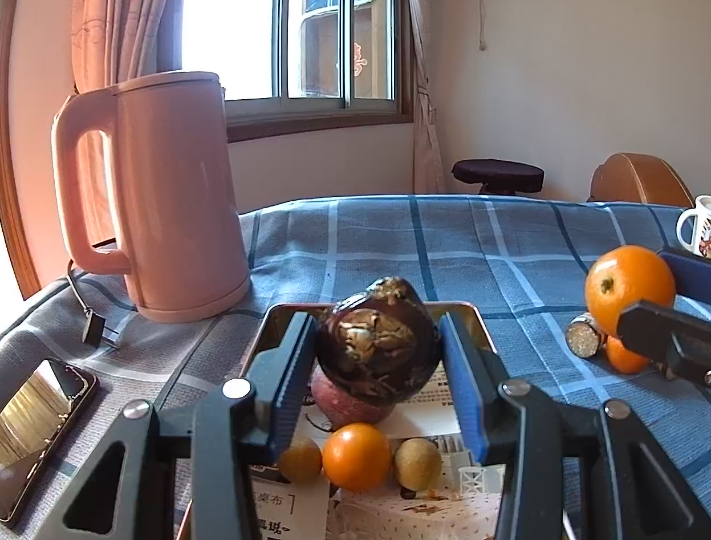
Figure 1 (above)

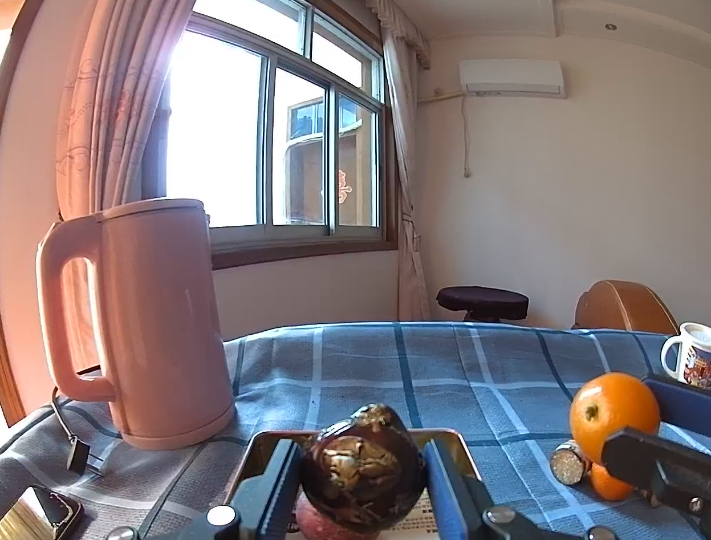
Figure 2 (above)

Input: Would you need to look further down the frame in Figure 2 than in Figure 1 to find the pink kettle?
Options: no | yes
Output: yes
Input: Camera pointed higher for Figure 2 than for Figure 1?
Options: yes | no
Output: yes
